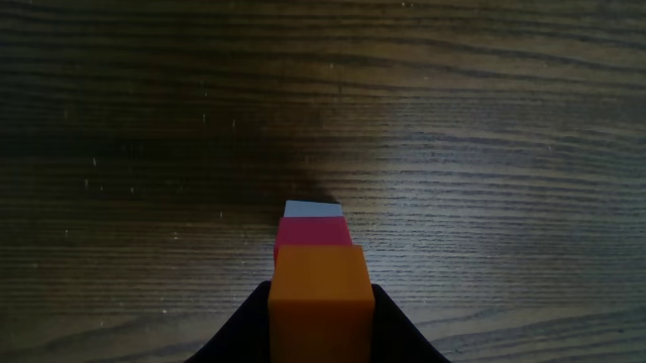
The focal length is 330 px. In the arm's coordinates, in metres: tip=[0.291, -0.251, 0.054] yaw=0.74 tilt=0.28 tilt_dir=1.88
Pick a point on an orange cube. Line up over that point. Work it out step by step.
Orange cube: pixel (320, 282)
Spot straight below the gripper: (316, 303)
Offset right in the image: about 0.000 m
Offset up in the image: about 0.013 m
Image right, in the arm's axes = (cos(yaw), sin(yaw)) = (cos(0.74), sin(0.74)) = (0.738, 0.674)
Image up, in the arm's axes = (-sin(yaw), cos(yaw)) = (-0.674, 0.738)
Move = offset right * image right + offset up * image up = 0.000 * (0.738, 0.674) + 0.013 * (-0.674, 0.738) = (-0.009, 0.010) m
New position = tip + move = (0.291, -0.251) + (-0.009, 0.010) = (0.282, -0.241) m
Distance to move = sqrt((-0.009)^2 + 0.010^2) = 0.013 m
Lined up before moving (within 0.02 m)? 0.013 < 0.02, so yes
